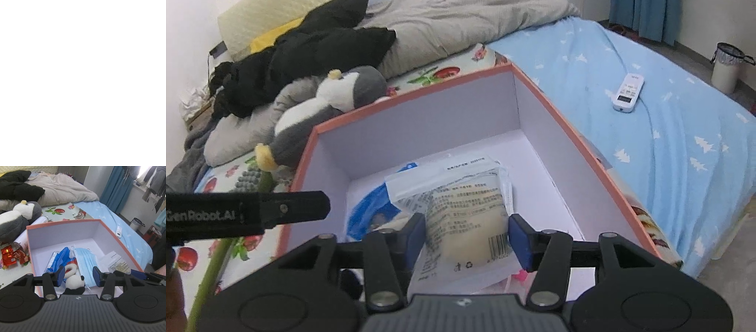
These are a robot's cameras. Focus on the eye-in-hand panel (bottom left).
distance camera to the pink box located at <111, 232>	37.0 centimeters
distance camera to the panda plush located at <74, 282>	25.3 centimeters
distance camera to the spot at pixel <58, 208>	59.7 centimeters
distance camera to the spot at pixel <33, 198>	43.8 centimeters
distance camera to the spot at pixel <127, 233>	64.0 centimeters
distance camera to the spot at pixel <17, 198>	37.9 centimeters
